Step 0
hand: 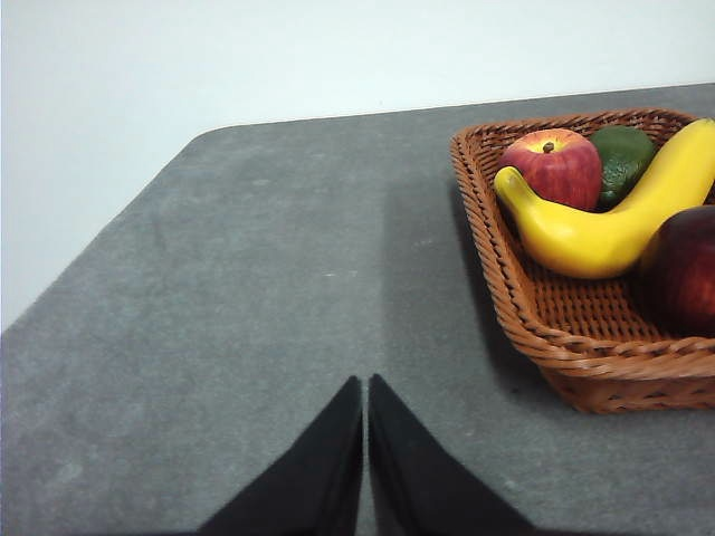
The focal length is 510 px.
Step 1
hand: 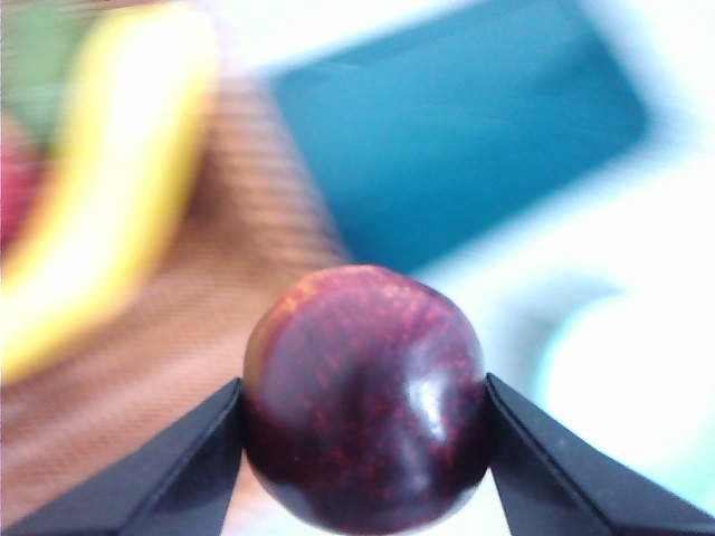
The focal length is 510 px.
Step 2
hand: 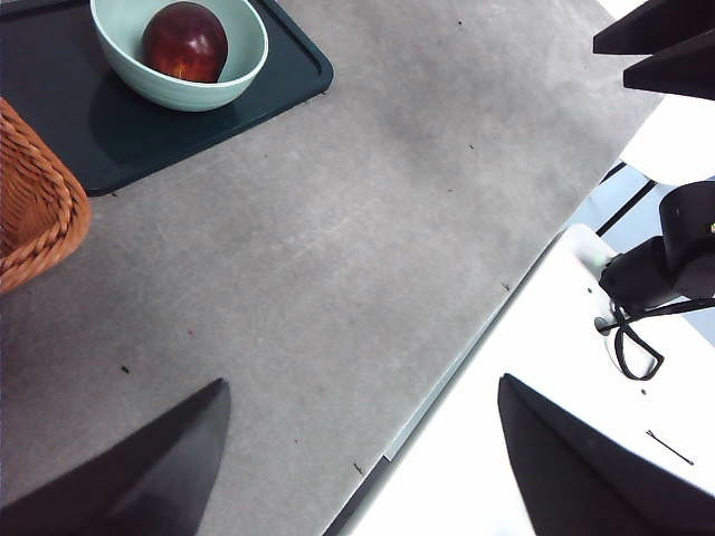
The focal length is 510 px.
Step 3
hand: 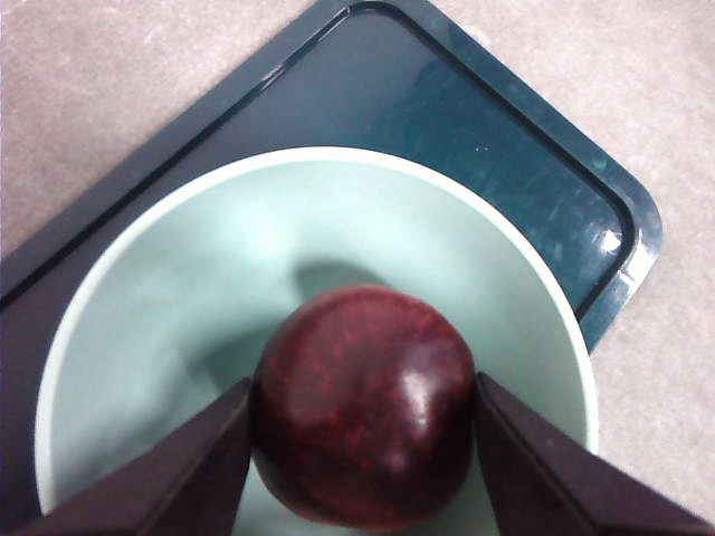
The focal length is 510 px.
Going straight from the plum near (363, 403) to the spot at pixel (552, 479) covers 4 centimetres.
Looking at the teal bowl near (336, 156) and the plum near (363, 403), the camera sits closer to the plum.
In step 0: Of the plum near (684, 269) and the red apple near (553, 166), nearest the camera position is the plum.
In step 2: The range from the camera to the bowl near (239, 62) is 41 centimetres.
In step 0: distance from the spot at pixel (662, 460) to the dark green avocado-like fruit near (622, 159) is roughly 22 centimetres
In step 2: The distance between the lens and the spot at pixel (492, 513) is 36 centimetres.
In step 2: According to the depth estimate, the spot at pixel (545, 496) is 10 centimetres from the camera.
